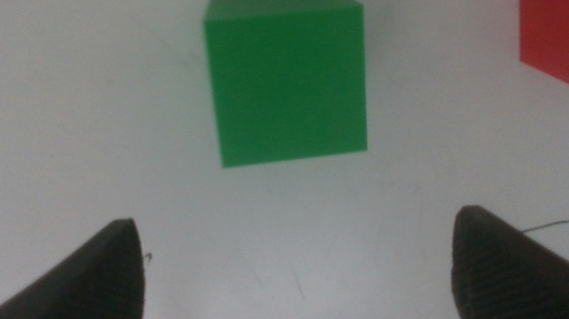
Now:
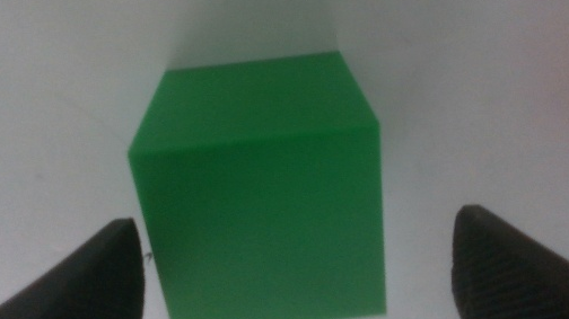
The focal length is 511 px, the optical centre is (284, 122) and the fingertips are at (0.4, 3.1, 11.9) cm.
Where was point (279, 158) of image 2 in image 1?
[295, 29]
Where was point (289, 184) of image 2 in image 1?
[301, 48]
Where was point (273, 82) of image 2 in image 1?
[289, 0]
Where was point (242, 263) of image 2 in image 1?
[268, 105]
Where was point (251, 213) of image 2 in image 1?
[275, 68]
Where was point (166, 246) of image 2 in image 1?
[224, 87]
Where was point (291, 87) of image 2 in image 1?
[301, 1]
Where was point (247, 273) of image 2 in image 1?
[271, 113]
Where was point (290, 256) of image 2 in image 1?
[300, 101]
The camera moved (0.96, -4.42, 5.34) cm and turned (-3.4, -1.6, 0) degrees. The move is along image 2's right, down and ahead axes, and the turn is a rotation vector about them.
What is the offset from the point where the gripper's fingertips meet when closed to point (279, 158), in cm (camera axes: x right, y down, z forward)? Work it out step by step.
In image 1: (295, 29)
Lens distortion: small
With the camera's turn undone = (295, 29) rotated by (3.4, 1.6, 0) degrees = (310, -3)
Disparity in y = -3 − 158 = -161 px
Pixels from centre = -3 − 122 = -125 px
Depth = (focal length × move down − pixels from centre × move ahead) / disparity = (511 × (-4.42) − (-125) × 5.34) / (-161) = (-2258.62 − (-667.5)) / (-161) = -1591.12 / (-161) = 9.9 cm
Right of the camera = (x − centre x) × depth / focal length = (279 − 284) × 9.9 / 511 = -0.1 cm
Down from the camera = (y − centre y) × depth / focal length = (158 − 122) × 9.9 / 511 = 0.7 cm
Offset = (right, down, depth) − fingertips = (-0.1, 0.7, 9.9) − (0.4, 3.1, 11.9) = (-0.5, -2.4, -2.0) cm
Between the fingers? no
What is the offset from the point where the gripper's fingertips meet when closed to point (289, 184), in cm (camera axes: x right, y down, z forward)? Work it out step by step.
In image 1: (301, 48)
Lens distortion: small
With the camera's turn undone = (301, 48) rotated by (3.4, 1.6, 0) degrees = (316, 17)
Disparity in y = 17 − 184 = -167 px
Pixels from centre = 17 − 122 = -105 px
Depth = (focal length × move down − pixels from centre × move ahead) / disparity = (511 × (-4.42) − (-105) × 5.34) / (-167) = (-2258.62 − (-560.7)) / (-167) = -1697.92 / (-167) = 10.2 cm
Right of the camera = (x − centre x) × depth / focal length = (289 − 284) × 10.2 / 511 = 0.1 cm
Down from the camera = (y − centre y) × depth / focal length = (184 − 122) × 10.2 / 511 = 1.2 cm
Offset = (right, down, depth) − fingertips = (0.1, 1.2, 10.2) − (0.4, 3.1, 11.9) = (-0.3, -1.9, -1.7) cm
Between the fingers? no
